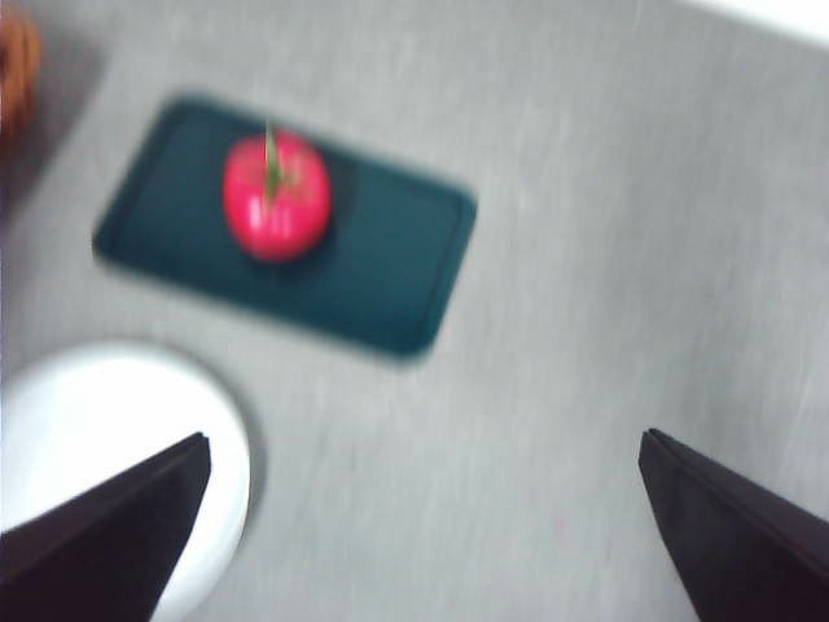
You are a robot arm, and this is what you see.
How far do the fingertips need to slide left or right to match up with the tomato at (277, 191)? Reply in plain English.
It comes to 101 millimetres left.
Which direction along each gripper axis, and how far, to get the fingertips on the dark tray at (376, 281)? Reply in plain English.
You'd move 39 millimetres left, 74 millimetres down and 332 millimetres forward.
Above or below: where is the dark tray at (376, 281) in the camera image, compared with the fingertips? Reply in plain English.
The dark tray at (376, 281) appears above the fingertips in the camera image.
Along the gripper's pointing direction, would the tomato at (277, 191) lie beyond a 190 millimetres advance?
yep
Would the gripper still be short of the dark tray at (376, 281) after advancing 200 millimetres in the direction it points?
yep
